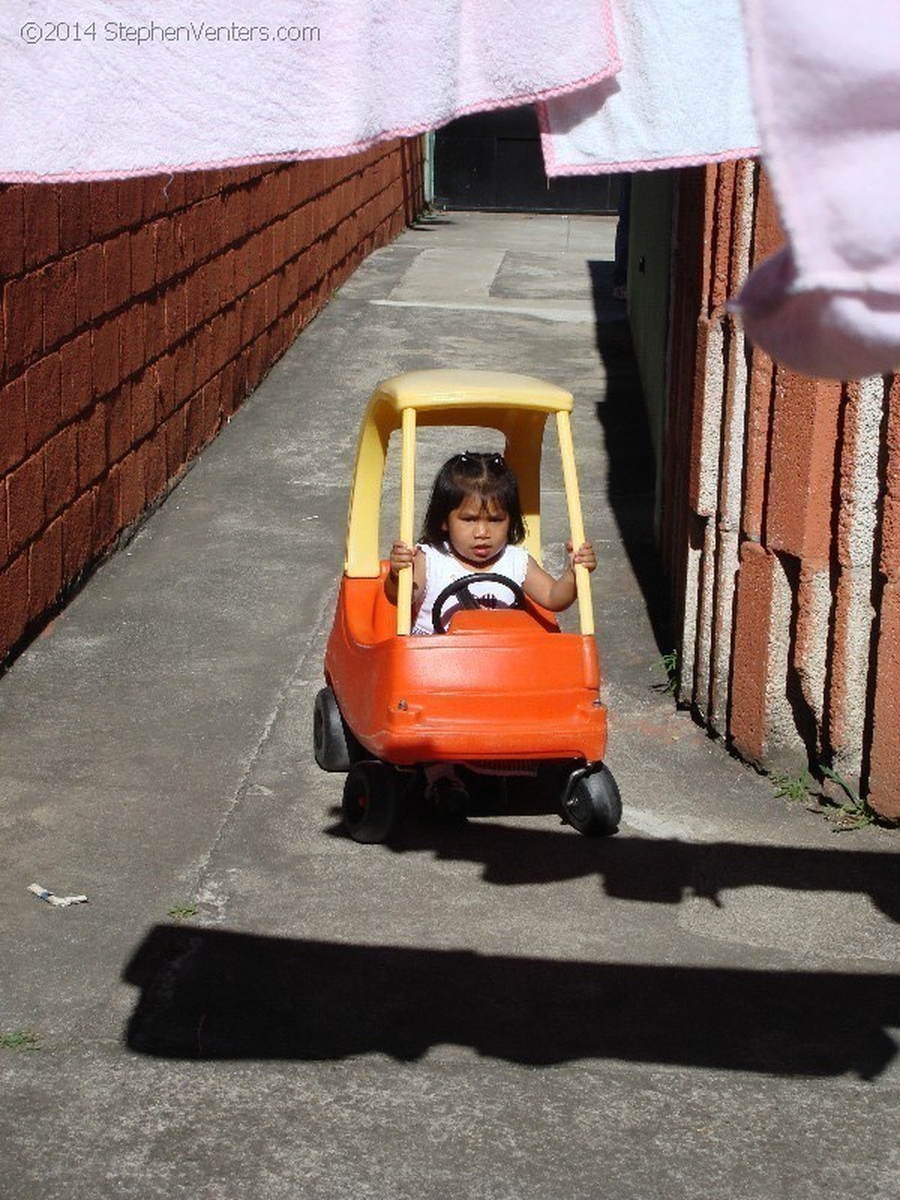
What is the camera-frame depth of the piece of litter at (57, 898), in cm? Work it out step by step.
Edges: (27, 888), (87, 902)
Actual size across the view: about 16.1 cm
Size in the image = sqrt((87 - 27)^2 + (902 - 888)^2) = 62 px
Focal length: about 1810 px
Depth = focal length * actual size / size in the image = 1810 * 16.1 / 62 = 470.0 cm
